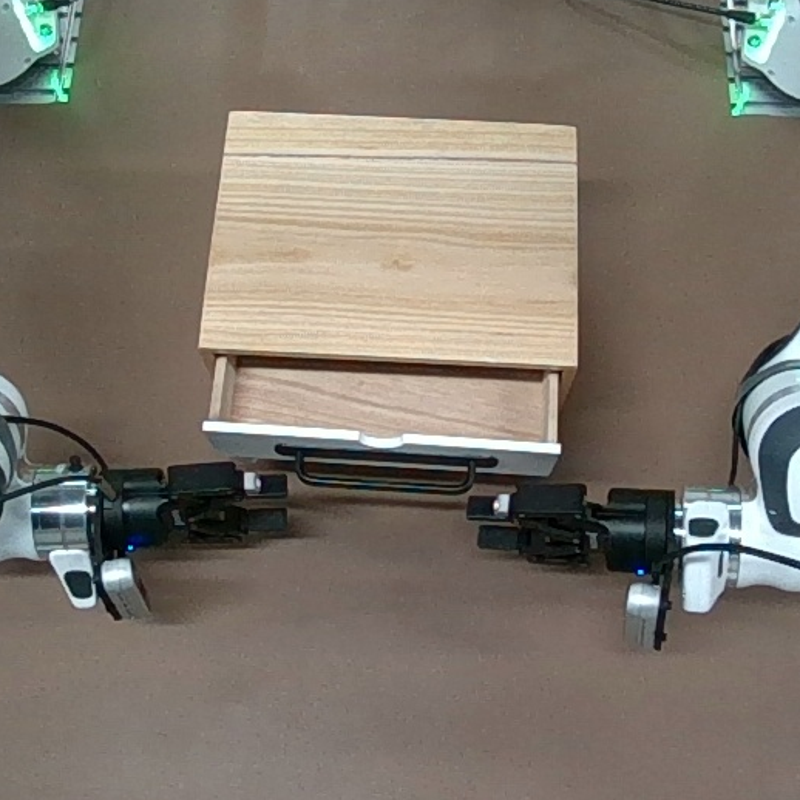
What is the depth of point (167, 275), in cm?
118.8
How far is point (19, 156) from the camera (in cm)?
124.0
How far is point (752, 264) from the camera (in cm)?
118.7
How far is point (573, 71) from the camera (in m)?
1.277
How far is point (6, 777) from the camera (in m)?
1.003
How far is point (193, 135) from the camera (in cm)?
124.9
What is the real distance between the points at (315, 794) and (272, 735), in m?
0.072
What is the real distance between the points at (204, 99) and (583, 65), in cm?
48.1
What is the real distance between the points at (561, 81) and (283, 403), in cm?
59.5
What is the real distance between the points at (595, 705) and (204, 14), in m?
0.978
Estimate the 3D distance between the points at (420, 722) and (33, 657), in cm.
40.5
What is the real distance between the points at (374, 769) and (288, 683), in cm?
12.3
